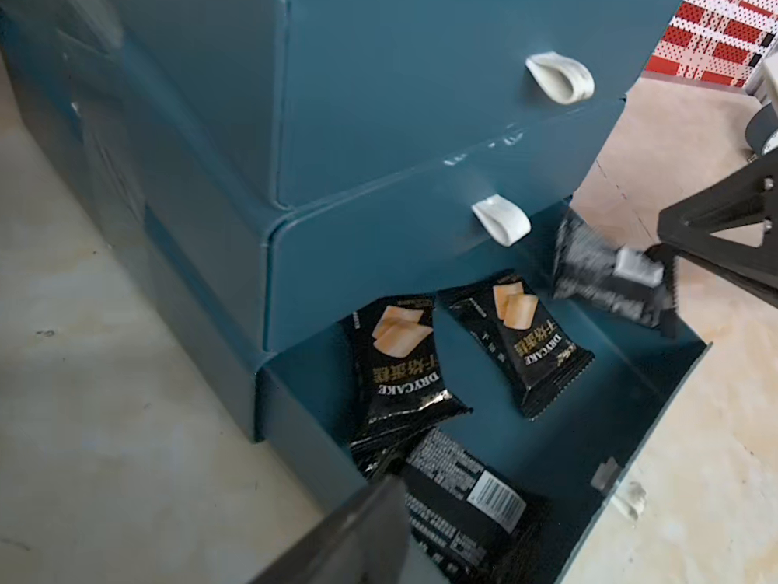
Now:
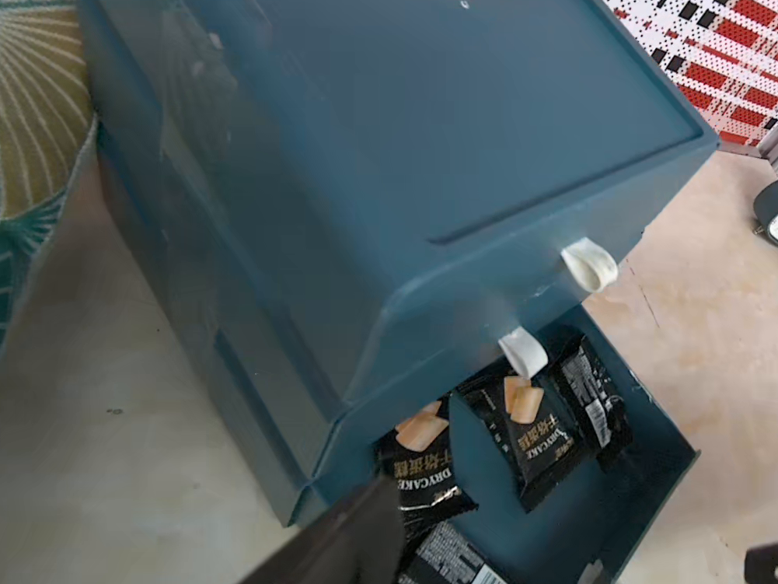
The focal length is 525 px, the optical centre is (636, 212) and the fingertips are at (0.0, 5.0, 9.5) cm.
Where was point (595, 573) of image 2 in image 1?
[609, 471]
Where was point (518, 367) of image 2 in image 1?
[500, 235]
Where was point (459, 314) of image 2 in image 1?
[407, 112]
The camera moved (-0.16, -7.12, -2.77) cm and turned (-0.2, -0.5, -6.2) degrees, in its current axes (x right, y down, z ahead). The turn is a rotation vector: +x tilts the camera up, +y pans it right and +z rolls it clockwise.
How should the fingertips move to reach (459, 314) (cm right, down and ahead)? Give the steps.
In image 1: (407, 112)
Lens distortion: small
With the camera's turn undone = (407, 112) rotated by (0.2, 0.5, 6.2) degrees = (424, 87)
Parallax in y = 87 - 314 = -227 px
Pixels from centre = 87 - 212 = -125 px
Depth = (focal length * move down - pixels from centre * move ahead) / parallax = (525 * (-7.12) - (-125) * (-2.77)) / (-227) = (-3738 - 346.25) / (-227) = -4084.25 / (-227) = 18.0 cm
Right of the camera ≈ -6.1 cm
Down from the camera ≈ 3.3 cm
Offset = (right, down, depth) - fingertips = (-6.1, 3.3, 18.0) - (0.0, 5.0, 9.5) = (-6.1, -1.7, 8.5) cm
Between the fingers? no
